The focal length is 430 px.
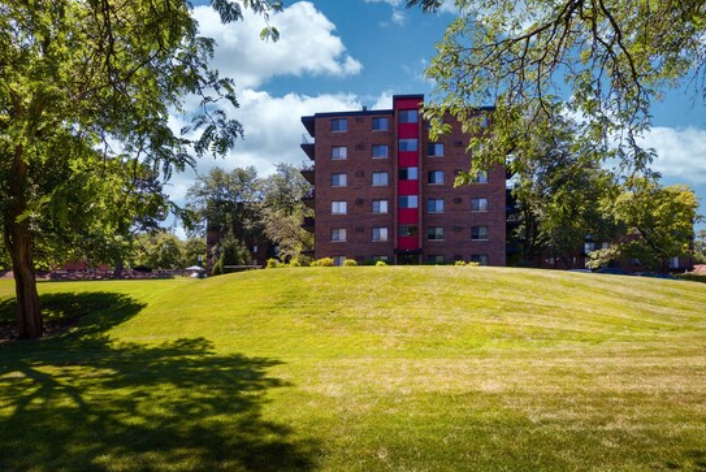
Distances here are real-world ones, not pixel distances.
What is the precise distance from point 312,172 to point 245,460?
43911mm

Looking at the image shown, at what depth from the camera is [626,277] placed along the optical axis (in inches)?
1181

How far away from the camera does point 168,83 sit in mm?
8039

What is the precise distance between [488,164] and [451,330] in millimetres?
9129

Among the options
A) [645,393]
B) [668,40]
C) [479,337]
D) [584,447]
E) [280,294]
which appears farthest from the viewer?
[280,294]

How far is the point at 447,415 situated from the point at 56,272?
69.1 metres

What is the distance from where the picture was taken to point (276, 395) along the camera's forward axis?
25.8 feet

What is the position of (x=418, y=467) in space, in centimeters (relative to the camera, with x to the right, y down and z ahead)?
(74, 260, 491)

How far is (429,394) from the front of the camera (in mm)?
7624

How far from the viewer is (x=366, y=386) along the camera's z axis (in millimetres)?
8234

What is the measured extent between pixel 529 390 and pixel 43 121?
1001cm

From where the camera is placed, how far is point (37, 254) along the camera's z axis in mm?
24641

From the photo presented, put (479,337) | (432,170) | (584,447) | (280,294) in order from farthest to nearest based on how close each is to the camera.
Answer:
(432,170), (280,294), (479,337), (584,447)

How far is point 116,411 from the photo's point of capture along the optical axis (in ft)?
22.8

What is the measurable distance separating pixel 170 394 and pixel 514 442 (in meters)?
5.91

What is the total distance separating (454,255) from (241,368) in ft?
121

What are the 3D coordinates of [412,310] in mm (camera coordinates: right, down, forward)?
(2723, 3334, 19416)

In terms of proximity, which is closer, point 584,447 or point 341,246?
point 584,447

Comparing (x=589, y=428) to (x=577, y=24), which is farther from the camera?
(x=577, y=24)

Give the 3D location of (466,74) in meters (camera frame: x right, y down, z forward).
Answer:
(2.51, -3.57, 9.25)

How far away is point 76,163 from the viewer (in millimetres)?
8394

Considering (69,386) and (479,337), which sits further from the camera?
(479,337)

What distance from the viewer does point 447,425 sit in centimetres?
608
